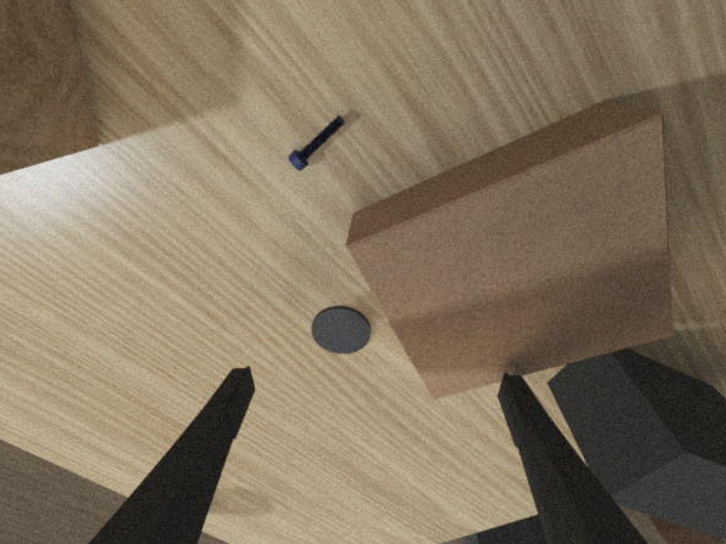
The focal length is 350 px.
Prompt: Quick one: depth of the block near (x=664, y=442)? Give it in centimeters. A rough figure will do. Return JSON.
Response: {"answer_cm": 10}

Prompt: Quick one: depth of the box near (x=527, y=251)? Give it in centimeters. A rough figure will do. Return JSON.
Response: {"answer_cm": 9}

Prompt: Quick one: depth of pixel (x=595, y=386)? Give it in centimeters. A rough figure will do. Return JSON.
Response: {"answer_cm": 13}

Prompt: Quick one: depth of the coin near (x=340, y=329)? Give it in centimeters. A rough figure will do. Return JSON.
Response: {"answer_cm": 14}

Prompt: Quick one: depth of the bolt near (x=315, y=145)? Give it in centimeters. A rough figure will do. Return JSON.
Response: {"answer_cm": 10}

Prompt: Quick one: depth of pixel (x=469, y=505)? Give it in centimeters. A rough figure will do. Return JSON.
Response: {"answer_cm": 21}

